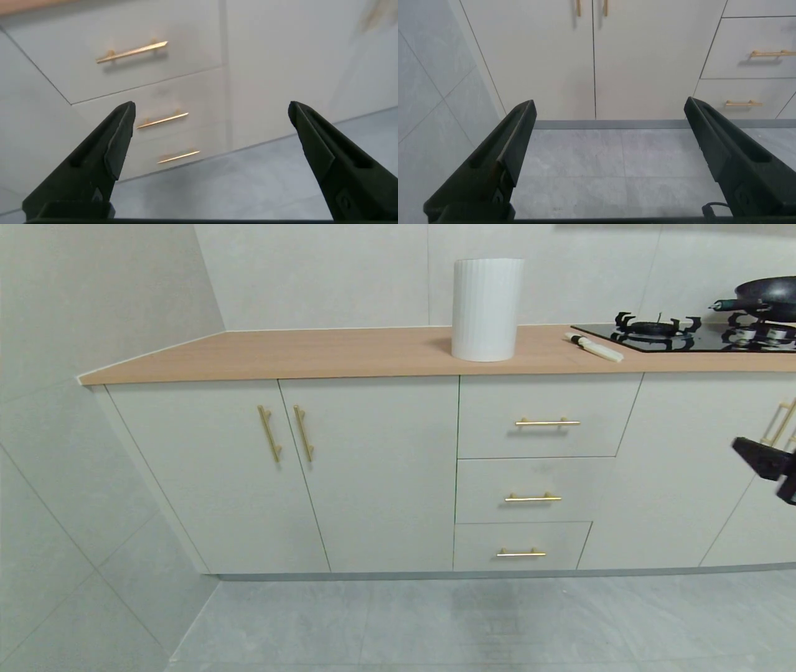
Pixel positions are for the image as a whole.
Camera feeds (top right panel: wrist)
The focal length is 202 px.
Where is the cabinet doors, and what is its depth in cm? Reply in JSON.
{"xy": [590, 56], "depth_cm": 73.9}
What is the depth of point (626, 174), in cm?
85.2
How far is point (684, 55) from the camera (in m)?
0.736
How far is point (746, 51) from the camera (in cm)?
72.9
